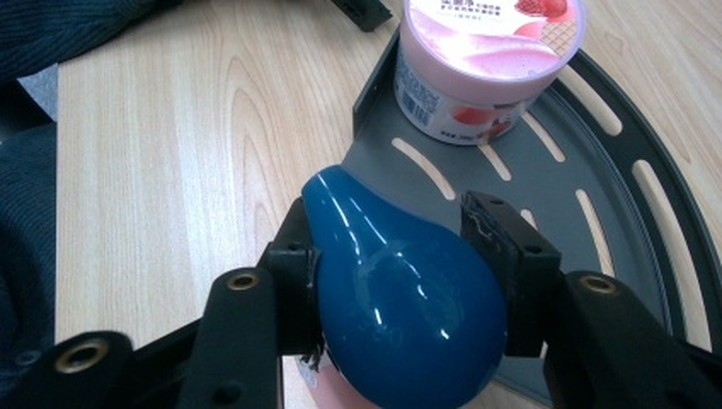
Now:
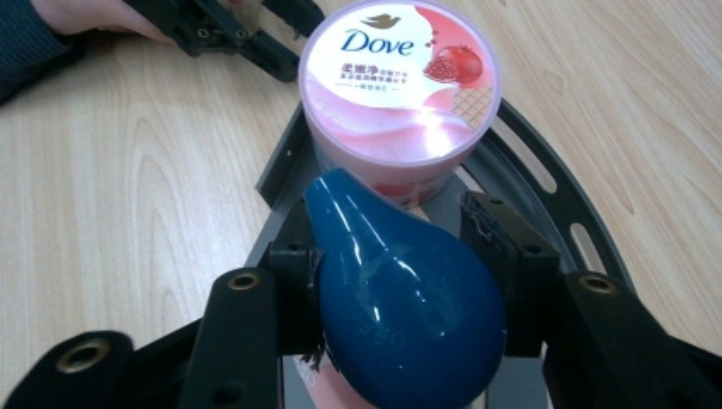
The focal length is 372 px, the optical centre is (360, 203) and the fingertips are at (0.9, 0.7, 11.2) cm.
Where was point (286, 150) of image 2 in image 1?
[374, 84]
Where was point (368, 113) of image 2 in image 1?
[466, 38]
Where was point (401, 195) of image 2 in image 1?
[480, 123]
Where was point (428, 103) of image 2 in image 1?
[518, 32]
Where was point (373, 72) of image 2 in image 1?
[470, 5]
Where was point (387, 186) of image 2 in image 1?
[472, 109]
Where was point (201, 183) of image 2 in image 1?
[289, 114]
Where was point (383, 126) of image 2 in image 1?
[480, 49]
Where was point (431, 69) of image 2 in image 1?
[521, 4]
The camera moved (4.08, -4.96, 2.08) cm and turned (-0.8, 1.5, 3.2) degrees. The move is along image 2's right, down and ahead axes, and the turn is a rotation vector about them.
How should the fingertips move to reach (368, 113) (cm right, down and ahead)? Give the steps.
In image 1: (466, 38)
Lens distortion: small
With the camera's turn undone = (466, 38) rotated by (0.8, -1.5, -3.2) degrees = (447, 27)
Parallax in y = 27 − 113 = -86 px
Pixels from centre = 27 − 203 = -176 px
Depth = (focal length × move down − pixels from centre × move ahead) / parallax = (372 × (-4.96) − (-176) × 2.08) / (-86) = (-1845.12 − (-366.08)) / (-86) = -1479.04 / (-86) = 17.2 cm
Right of the camera = (x − centre x) × depth / focal length = (368 − 360) × 17.2 / 372 = 0.4 cm
Down from the camera = (y − centre y) × depth / focal length = (113 − 203) × 17.2 / 372 = -4.2 cm
Offset = (right, down, depth) − fingertips = (0.4, -4.2, 17.2) − (0.9, 0.7, 11.2) = (-0.5, -4.9, 6.0) cm
Would closing now pinch that exact spot? no
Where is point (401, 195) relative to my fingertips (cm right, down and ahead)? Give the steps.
In image 1: (480, 123)
Lens distortion: small
With the camera's turn undone = (480, 123) rotated by (0.8, -1.5, -3.2) degrees = (465, 112)
Parallax in y = 112 − 195 = -83 px
Pixels from centre = 112 − 203 = -91 px
Depth = (focal length × move down − pixels from centre × move ahead) / parallax = (372 × (-4.96) − (-91) × 2.08) / (-83) = (-1845.12 − (-189.28)) / (-83) = -1655.84 / (-83) = 19.9 cm
Right of the camera = (x − centre x) × depth / focal length = (401 − 360) × 19.9 / 372 = 2.2 cm
Down from the camera = (y − centre y) × depth / focal length = (195 − 203) × 19.9 / 372 = -0.4 cm
Offset = (right, down, depth) − fingertips = (2.2, -0.4, 19.9) − (0.9, 0.7, 11.2) = (1.3, -1.1, 8.7) cm
Would closing now pinch that exact spot? no
